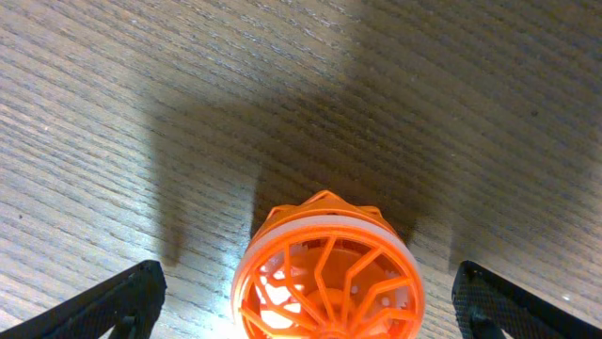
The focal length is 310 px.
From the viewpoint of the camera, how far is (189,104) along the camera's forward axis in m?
0.09

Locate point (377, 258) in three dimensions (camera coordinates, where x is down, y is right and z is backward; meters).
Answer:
(0.022, 0.018, -0.076)

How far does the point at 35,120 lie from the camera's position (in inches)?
3.55

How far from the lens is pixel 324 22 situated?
0.270ft

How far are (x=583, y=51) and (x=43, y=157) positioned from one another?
0.16 meters

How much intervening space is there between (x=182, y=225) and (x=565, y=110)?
121 mm

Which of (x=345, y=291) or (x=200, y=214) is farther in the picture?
(x=200, y=214)

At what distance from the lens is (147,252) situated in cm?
10.1

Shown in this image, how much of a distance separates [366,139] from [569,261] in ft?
0.27

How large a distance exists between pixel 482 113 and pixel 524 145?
0.056 feet

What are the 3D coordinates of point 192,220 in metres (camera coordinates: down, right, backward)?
(0.016, -0.036, -0.098)

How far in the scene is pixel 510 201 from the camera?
95mm

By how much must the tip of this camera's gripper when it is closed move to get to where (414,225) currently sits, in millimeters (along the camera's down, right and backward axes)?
(-16, 36, -2)

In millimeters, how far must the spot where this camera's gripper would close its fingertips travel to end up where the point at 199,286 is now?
37

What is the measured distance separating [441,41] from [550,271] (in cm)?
8.5

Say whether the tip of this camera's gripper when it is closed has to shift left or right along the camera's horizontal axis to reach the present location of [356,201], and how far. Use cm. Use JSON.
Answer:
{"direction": "right", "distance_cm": 1.7}

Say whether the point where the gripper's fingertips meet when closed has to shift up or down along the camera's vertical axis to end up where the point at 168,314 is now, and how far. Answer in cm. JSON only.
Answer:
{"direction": "down", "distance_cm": 1.7}

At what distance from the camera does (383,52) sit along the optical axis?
0.08 meters

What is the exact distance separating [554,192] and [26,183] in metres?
0.17

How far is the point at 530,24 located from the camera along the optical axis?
82 millimetres

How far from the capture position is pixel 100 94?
8.8cm

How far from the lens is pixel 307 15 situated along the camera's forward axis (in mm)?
82

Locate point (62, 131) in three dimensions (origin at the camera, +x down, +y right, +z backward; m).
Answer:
(-0.012, -0.073, -0.091)
